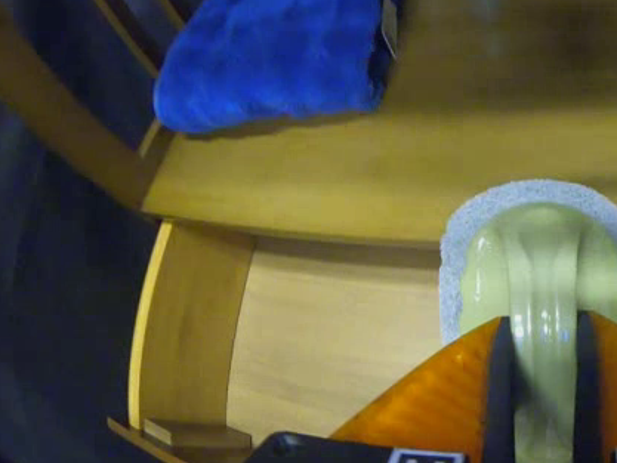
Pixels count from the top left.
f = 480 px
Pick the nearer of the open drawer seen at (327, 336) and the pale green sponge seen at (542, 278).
pale green sponge

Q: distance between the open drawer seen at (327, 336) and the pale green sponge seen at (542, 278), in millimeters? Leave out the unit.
263

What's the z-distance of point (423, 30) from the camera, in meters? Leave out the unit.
0.303

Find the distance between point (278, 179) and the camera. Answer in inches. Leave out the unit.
11.7

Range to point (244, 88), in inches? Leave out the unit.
10.9

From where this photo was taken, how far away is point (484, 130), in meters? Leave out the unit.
0.243

